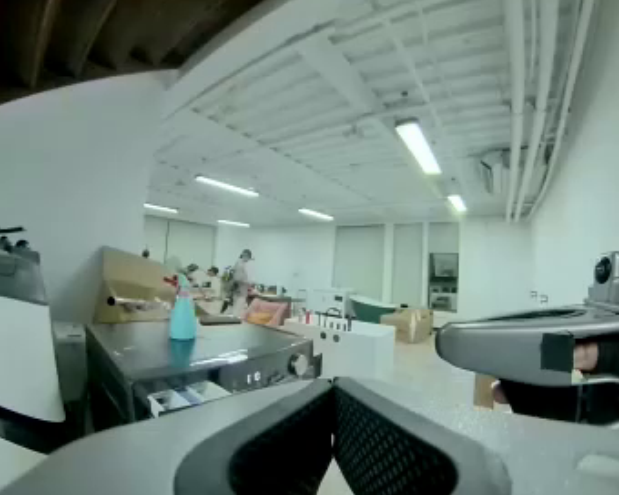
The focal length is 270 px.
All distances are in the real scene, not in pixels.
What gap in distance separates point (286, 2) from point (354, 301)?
510.6 centimetres

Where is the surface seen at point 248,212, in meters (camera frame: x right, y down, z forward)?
(-1.261, -0.728, 5.621)

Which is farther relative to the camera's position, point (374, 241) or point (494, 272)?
point (374, 241)

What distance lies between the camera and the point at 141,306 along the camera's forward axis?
1276mm

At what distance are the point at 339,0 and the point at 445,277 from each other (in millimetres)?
5099

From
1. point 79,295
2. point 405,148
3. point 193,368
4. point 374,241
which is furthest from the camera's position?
point 374,241

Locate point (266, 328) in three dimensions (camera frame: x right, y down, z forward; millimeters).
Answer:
(-170, 318, 1062)

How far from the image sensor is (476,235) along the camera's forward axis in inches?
190.46

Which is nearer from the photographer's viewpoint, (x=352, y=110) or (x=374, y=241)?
(x=352, y=110)

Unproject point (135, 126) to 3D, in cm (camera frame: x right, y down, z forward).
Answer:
(-124.3, -84.4, 170.6)

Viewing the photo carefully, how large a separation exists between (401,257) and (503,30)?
15.143 feet

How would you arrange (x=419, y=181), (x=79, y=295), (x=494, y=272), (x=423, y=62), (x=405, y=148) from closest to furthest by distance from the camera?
(x=79, y=295)
(x=423, y=62)
(x=405, y=148)
(x=419, y=181)
(x=494, y=272)

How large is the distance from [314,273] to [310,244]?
2.070 ft

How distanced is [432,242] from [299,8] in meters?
5.04

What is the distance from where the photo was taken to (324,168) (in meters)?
3.98

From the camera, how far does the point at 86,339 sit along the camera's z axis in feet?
2.56

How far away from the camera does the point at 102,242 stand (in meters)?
1.60

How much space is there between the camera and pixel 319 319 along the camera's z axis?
368.8 cm

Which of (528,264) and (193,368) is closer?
(193,368)

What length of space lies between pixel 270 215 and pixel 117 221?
13.320 ft

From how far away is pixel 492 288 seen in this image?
4.60 m

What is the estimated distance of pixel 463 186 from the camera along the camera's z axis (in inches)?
158.03

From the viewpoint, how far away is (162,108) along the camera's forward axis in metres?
1.87
